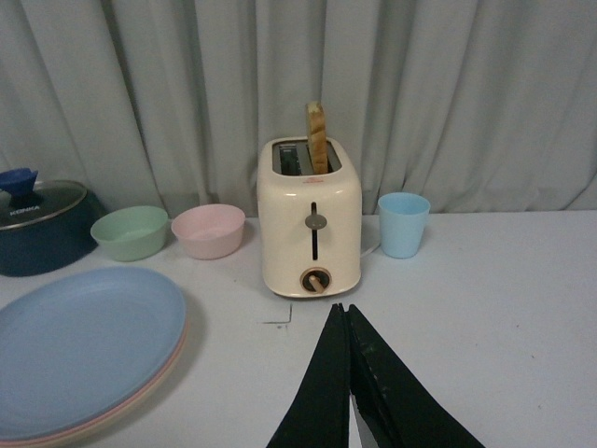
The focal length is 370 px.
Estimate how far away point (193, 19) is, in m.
0.52
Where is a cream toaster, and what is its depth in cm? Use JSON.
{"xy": [310, 212], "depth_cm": 42.5}
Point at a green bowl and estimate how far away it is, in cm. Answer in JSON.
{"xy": [123, 245], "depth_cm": 57.1}
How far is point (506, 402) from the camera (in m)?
0.36
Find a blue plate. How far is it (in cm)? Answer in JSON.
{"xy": [88, 338], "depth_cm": 44.7}
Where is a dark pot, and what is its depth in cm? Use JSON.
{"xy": [47, 221], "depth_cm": 54.6}
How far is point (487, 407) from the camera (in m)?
0.36
